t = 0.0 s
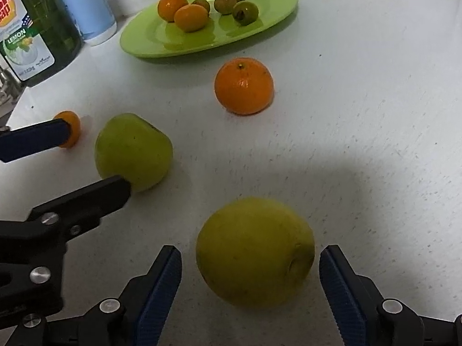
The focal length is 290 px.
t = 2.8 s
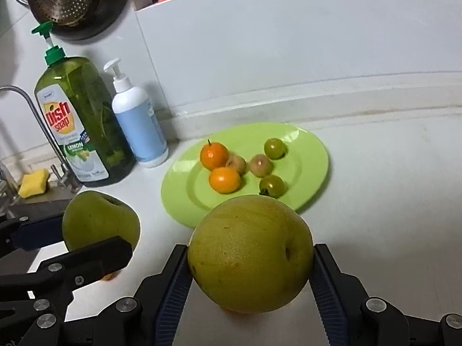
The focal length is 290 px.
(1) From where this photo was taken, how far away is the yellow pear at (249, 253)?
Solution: 9.7 centimeters
